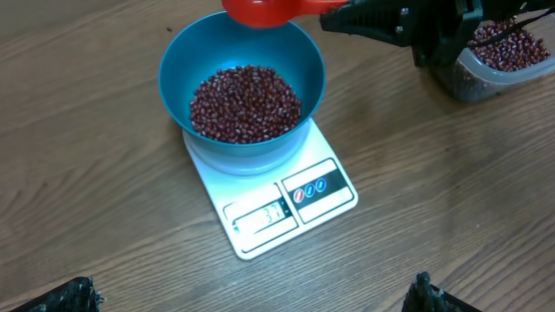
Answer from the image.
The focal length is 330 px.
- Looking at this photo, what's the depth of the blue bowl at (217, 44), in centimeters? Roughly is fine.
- 38 cm
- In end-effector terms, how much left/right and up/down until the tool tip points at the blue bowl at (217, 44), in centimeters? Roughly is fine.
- 4 cm to the left, then 5 cm up
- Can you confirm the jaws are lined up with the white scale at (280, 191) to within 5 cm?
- no
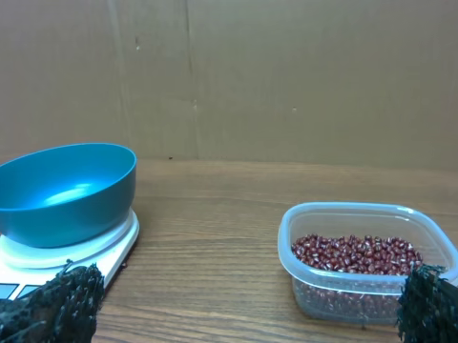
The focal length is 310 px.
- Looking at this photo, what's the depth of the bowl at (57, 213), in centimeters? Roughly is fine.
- 30 cm
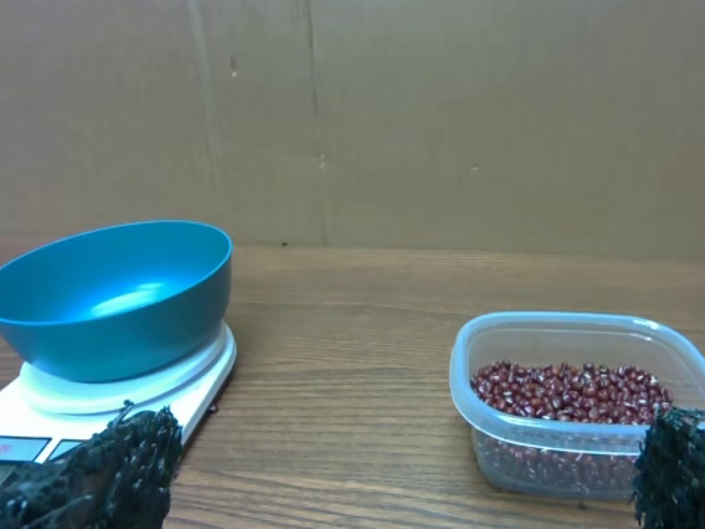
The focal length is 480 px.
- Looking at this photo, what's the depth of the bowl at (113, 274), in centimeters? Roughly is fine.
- 42 cm
